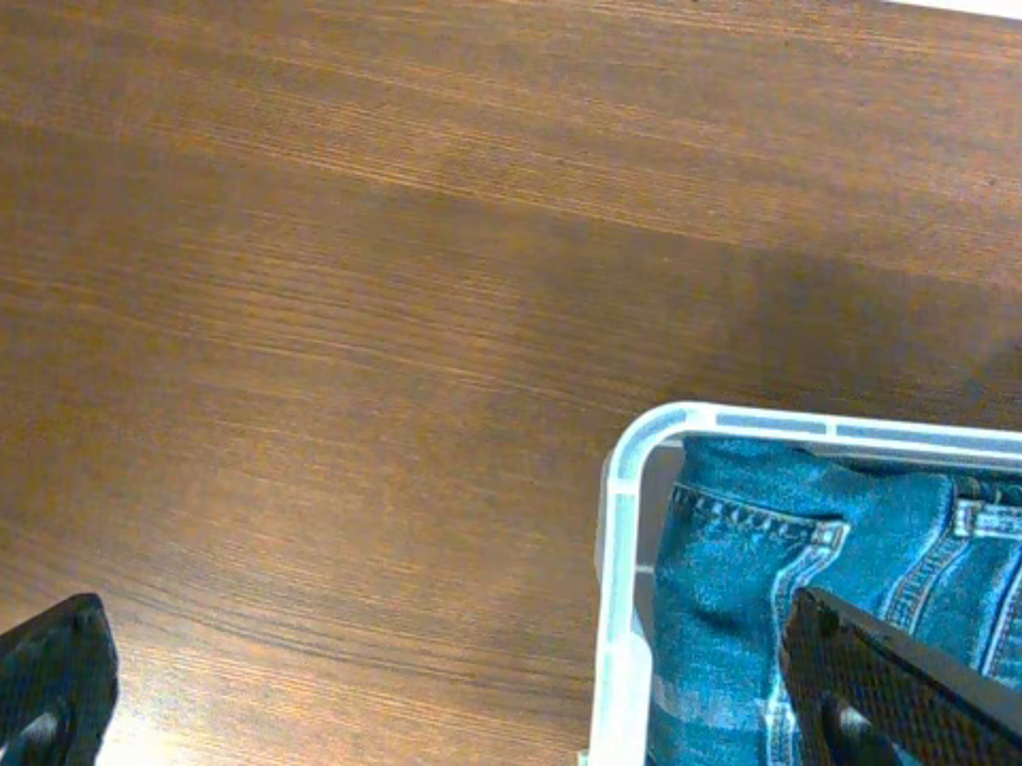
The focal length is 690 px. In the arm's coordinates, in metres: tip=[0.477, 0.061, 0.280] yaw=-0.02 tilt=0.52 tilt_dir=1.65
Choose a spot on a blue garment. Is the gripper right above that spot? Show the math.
Blue garment: at (984, 564)
Going straight down, the gripper lands at: (477, 478)
Offset right in the picture ≈ 0.196 m
Offset up in the picture ≈ -0.022 m
Picture right, in the arm's axes = (cos(yaw), sin(yaw)) = (cos(-0.02), sin(-0.02)) = (1.000, -0.020)
Picture up, in the arm's axes = (-sin(yaw), cos(yaw)) = (0.020, 1.000)
Move = offset right × picture right + offset up × picture up = 0.196 × (1.000, -0.020) + (-0.022) × (0.020, 1.000) = (0.196, -0.026) m
Target = tip + move = (0.477, 0.061) + (0.196, -0.026) = (0.673, 0.035) m
Distance to move = √(0.196² + (-0.026)²) = 0.198 m
Lined up (within 0.02 m)? 0.198 ≥ 0.02, so no
